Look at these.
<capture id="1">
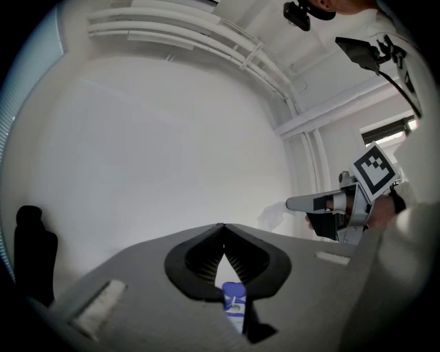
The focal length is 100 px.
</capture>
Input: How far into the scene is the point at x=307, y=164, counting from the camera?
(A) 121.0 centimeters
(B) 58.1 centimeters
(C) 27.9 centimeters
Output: (A) 121.0 centimeters
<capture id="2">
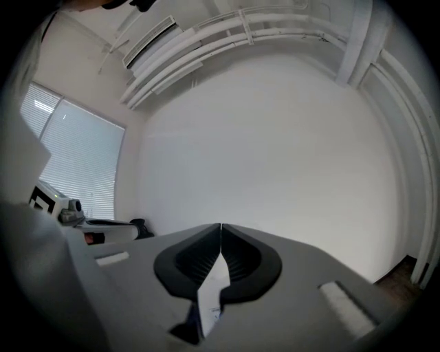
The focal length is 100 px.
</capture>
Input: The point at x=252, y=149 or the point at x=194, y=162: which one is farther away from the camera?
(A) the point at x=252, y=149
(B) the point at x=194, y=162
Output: (B) the point at x=194, y=162
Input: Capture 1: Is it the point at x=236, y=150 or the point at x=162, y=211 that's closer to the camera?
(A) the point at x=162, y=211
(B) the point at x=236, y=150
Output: (A) the point at x=162, y=211
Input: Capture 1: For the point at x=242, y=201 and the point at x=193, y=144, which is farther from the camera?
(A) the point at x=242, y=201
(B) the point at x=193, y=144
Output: (A) the point at x=242, y=201
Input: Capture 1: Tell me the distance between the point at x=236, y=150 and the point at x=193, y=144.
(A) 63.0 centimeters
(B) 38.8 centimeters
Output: (B) 38.8 centimeters
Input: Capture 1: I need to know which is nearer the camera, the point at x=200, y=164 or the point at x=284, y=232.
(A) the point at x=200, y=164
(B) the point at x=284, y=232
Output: (A) the point at x=200, y=164
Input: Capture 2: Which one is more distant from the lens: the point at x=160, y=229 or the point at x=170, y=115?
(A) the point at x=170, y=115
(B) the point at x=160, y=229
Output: (A) the point at x=170, y=115
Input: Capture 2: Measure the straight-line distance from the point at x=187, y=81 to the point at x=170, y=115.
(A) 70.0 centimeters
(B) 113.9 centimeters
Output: (A) 70.0 centimeters
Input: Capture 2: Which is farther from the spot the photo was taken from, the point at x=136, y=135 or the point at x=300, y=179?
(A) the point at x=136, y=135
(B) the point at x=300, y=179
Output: (A) the point at x=136, y=135
